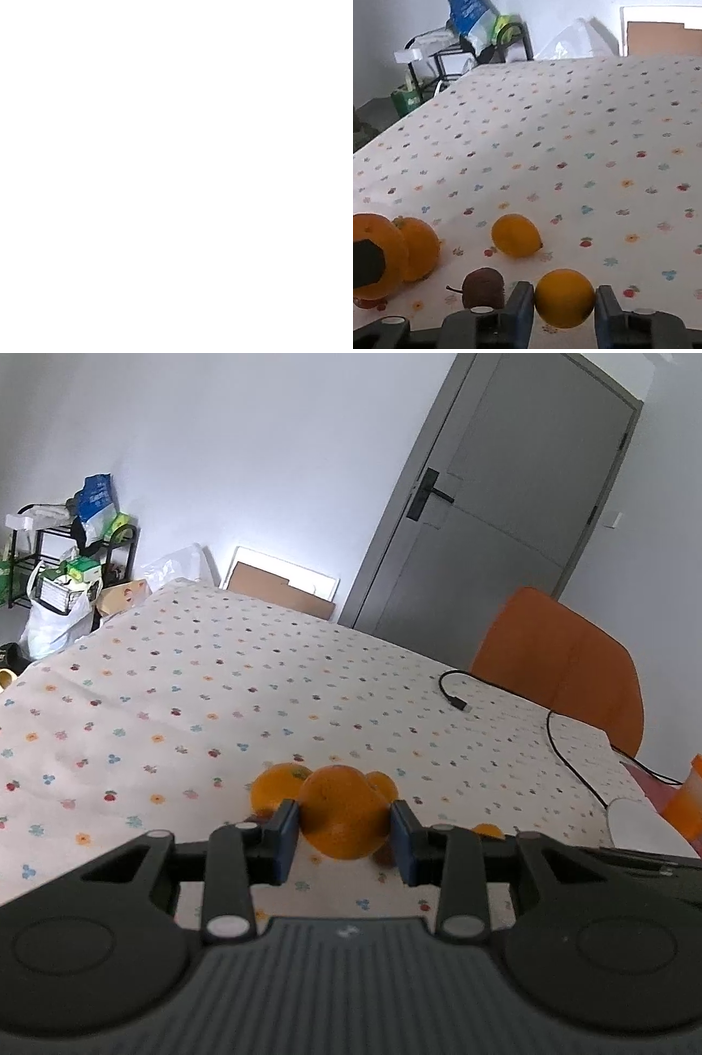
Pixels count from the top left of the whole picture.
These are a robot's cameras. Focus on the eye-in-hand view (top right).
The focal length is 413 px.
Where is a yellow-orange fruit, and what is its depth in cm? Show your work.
Location: (517, 236)
Edge pixels: (498, 219), (534, 255)
Apparent span = sqrt((534 - 498)**2 + (255 - 219)**2) = 51 px
Real span ~ 2.8 cm
Depth = focal length * real span / apparent span = 413 * 2.8 / 51 = 22.7 cm
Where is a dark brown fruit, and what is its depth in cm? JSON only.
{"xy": [484, 288], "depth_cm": 18.8}
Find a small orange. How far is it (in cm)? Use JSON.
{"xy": [564, 297], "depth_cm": 12.7}
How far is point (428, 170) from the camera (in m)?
0.334
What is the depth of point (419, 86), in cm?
204.8
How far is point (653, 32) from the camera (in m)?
1.518
